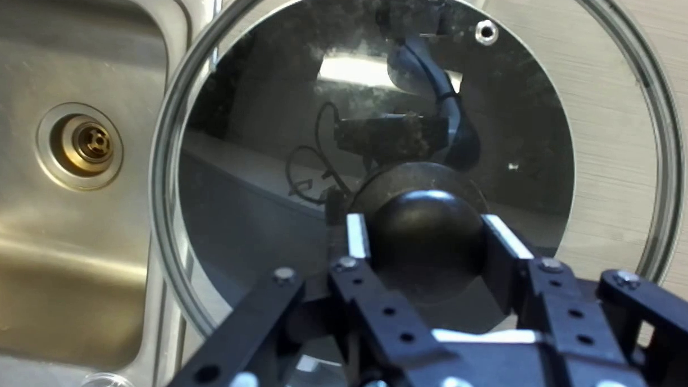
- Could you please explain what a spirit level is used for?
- A spirit level is used to check whether a surface is perfectly horizontal or vertical.
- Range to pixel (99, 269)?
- 22.7 inches
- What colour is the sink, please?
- Silver-grey
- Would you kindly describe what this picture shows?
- A dark gripper is positioned around the black knob of a round glass lid, beside a metal sink with a drain.
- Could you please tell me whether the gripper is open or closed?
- The gripper is partly open, with its fingers on either side of a round black knob.
